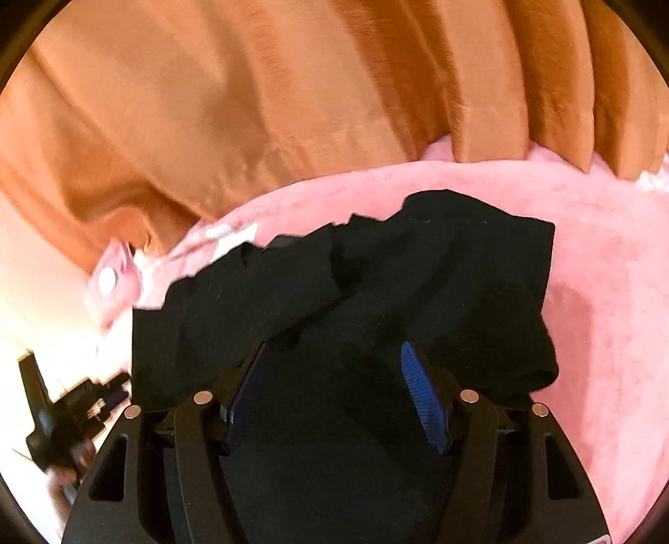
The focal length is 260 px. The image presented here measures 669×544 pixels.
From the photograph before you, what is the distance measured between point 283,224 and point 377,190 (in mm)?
117

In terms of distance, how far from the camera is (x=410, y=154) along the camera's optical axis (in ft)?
0.836

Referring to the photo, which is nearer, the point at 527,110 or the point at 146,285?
the point at 527,110

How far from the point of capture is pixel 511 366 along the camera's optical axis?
12.3 centimetres

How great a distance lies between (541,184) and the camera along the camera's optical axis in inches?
7.36

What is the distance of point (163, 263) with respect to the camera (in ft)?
1.248

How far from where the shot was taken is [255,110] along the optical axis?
20.8 cm

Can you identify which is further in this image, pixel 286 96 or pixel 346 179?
pixel 346 179

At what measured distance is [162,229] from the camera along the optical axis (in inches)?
13.28

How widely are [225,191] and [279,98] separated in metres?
0.145

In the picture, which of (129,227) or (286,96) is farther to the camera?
(129,227)

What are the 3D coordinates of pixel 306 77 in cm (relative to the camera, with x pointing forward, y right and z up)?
(17.7, -2.9, 18.2)

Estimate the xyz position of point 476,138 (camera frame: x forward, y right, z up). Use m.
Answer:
(0.199, 0.135, 0.139)

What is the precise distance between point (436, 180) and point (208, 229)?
0.312m

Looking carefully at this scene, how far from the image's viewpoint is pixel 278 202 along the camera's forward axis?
310mm

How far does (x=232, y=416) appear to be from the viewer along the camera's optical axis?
2.62 inches

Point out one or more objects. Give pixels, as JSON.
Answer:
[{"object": "pouch", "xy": [111, 278]}, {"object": "pink blanket", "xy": [586, 293]}]

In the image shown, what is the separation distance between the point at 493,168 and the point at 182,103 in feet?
1.063
